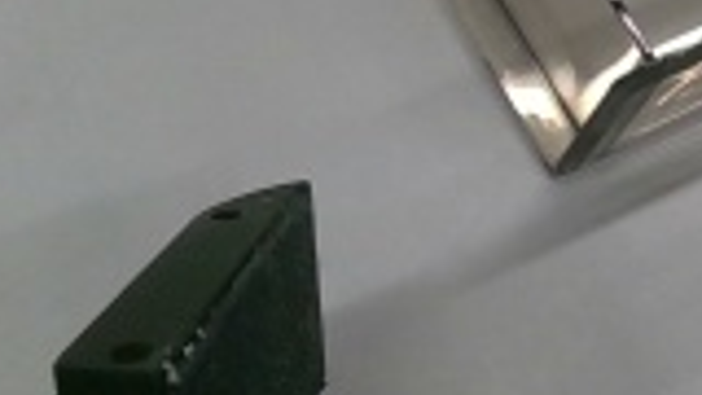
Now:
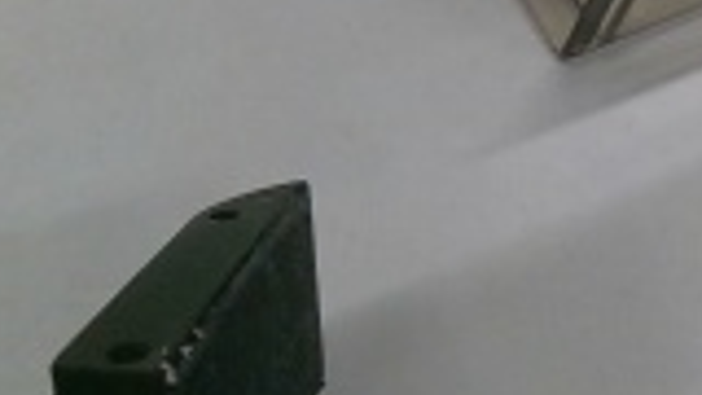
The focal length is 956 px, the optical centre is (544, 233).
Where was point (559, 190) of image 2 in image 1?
[553, 319]
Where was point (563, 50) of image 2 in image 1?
[557, 168]
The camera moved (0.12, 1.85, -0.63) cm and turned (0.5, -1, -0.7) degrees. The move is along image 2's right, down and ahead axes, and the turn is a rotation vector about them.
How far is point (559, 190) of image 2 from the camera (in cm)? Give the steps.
Match in image 1: (553, 319)
Lens distortion: small
Corrected for the turn = (553, 319) rotated by (-0.5, 1, 0.7) degrees = (569, 328)
Shift in y = 328 - 190 = 138 px
Pixels from centre = 328 - 233 = 95 px
Depth = (focal length * move down - pixels from centre * move ahead) / shift = (956 * 1.85 - 95 * (-0.63)) / 138 = (1768.6 - (-59.85)) / 138 = 1828.45 / 138 = 13.2 cm
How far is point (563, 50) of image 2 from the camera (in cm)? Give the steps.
Match in image 1: (557, 168)
Lens distortion: small
Corrected for the turn = (557, 168) rotated by (-0.5, 1, 0.7) degrees = (574, 177)
Shift in y = 177 - 50 = 127 px
Pixels from centre = 177 - 233 = -56 px
Depth = (focal length * move down - pixels from centre * move ahead) / shift = (956 * 1.85 - (-56) * (-0.63)) / 127 = (1768.6 - 35.28) / 127 = 1733.32 / 127 = 13.6 cm
